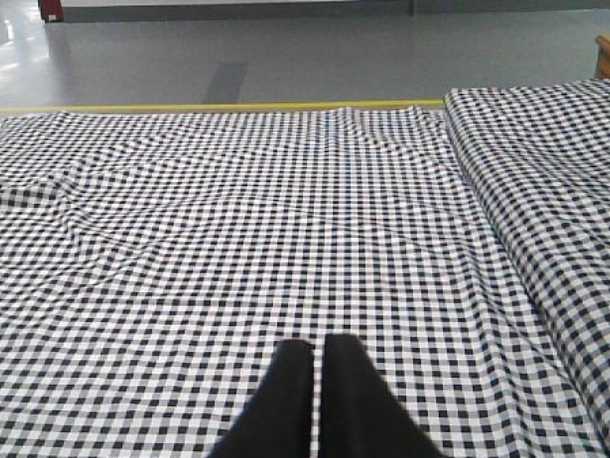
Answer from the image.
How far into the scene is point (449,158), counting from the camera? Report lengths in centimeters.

~127.4 cm.

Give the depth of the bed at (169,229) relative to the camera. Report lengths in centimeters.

~107.6 cm.

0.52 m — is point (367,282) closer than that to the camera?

No.

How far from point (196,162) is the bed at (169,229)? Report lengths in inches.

~10.1 in.

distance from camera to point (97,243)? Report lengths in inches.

~40.9 in.

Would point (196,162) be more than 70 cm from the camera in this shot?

Yes.

